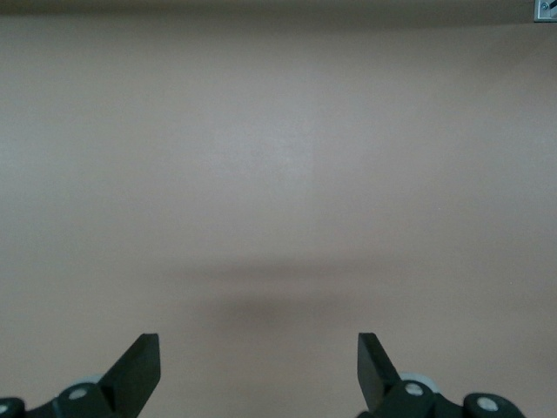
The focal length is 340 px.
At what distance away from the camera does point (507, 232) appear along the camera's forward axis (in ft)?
1.92

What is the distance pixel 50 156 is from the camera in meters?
0.58

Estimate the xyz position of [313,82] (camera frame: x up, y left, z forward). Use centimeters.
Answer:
(22.2, -5.5, 57.2)

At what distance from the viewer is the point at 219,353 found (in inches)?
23.25

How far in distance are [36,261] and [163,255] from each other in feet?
0.73

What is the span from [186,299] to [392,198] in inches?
15.68

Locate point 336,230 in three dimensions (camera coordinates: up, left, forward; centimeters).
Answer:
(-3.0, -9.5, 58.4)

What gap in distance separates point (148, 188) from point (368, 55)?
0.44 m

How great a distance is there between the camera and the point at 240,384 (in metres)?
0.59

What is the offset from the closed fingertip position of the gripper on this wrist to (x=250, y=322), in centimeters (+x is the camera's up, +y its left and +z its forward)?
(-13.0, 4.4, 42.6)

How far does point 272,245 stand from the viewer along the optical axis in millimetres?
585

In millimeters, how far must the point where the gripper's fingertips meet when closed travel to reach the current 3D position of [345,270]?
441

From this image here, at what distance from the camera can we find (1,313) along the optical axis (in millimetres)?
590

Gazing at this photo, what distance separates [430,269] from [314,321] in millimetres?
222

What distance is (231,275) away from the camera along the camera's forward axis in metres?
0.59

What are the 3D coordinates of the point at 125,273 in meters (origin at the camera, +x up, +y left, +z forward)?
(-0.107, 0.272, 0.587)

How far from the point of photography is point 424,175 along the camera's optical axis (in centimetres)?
58.0

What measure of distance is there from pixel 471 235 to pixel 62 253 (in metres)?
0.72

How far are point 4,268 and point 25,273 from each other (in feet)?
0.12

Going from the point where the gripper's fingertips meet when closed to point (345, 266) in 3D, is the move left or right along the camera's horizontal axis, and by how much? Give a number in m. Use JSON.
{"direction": "right", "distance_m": 0.121}

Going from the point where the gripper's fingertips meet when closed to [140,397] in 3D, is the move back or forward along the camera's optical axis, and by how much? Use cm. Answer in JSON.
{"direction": "back", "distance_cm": 3.3}

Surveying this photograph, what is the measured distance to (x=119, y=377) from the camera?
0.378 ft
